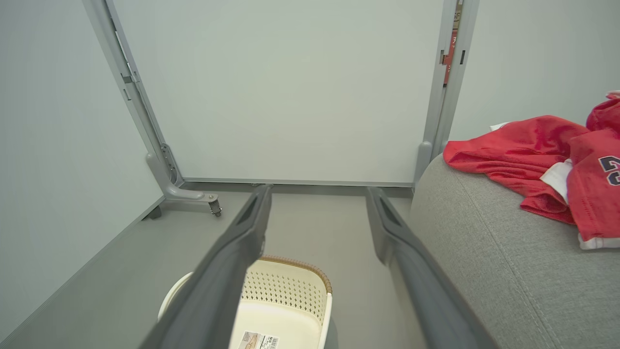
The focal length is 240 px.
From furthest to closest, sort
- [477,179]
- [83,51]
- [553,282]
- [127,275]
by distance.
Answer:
[127,275] > [83,51] > [477,179] > [553,282]

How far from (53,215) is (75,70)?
368 mm

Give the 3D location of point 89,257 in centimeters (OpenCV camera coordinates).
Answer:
(-60.5, 22.9, 62.7)

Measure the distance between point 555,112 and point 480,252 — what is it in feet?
2.132

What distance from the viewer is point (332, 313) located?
0.544 metres

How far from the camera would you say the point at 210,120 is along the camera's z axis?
843 mm

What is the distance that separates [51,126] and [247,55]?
524 millimetres

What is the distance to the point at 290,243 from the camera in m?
0.745

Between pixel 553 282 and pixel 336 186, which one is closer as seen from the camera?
pixel 553 282

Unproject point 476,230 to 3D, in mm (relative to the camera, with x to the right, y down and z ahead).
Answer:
(226, 77, 316)

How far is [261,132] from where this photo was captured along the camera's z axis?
83.6 cm

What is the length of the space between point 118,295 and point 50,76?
587mm

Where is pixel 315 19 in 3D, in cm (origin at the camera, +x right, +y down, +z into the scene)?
(1.7, -42.0, 63.8)

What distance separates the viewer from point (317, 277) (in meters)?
0.467

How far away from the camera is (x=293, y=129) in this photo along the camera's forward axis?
80.7cm

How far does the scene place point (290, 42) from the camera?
67.6 cm

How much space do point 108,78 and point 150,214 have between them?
0.498 meters

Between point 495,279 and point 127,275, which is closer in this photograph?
point 495,279

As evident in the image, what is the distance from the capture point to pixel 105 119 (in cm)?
66.1

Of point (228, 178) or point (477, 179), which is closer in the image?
point (477, 179)

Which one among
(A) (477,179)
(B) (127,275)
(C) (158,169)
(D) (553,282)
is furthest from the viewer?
(C) (158,169)

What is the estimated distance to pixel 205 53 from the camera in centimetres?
72.9

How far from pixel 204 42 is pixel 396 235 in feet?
2.748
